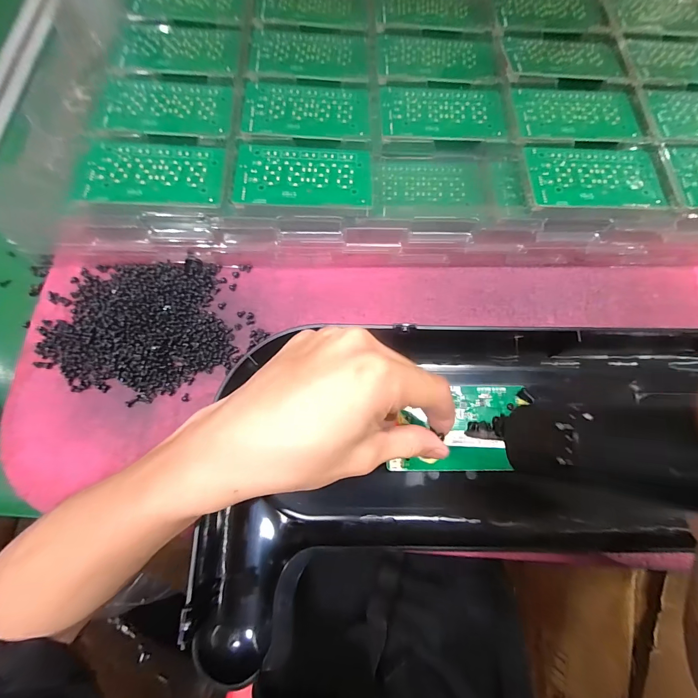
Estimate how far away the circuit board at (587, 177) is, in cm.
27.5
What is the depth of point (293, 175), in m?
0.271
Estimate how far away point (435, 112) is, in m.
0.292
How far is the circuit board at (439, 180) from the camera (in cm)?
28.8
